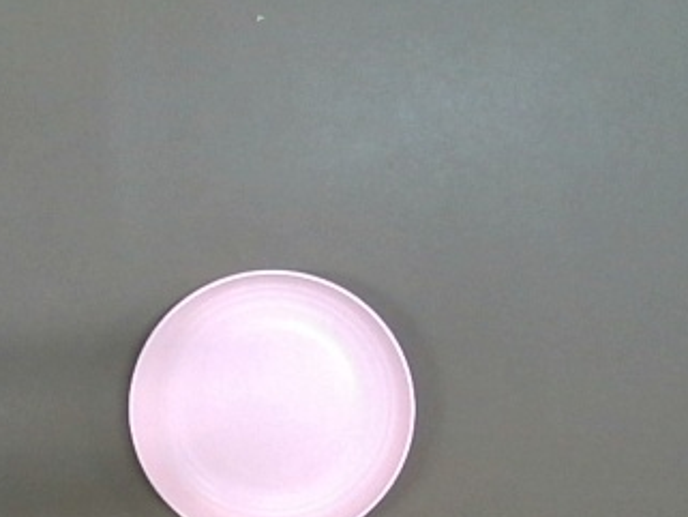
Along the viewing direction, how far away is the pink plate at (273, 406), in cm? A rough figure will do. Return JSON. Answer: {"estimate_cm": 58}
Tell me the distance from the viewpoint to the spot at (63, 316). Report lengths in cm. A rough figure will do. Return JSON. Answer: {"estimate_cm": 57}
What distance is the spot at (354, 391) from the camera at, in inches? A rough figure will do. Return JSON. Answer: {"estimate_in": 23}
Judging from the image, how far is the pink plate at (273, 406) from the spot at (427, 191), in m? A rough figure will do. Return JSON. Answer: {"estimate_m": 0.18}
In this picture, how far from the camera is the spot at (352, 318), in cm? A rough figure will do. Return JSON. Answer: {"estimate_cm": 57}
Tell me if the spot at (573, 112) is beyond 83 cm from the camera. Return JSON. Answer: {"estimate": false}
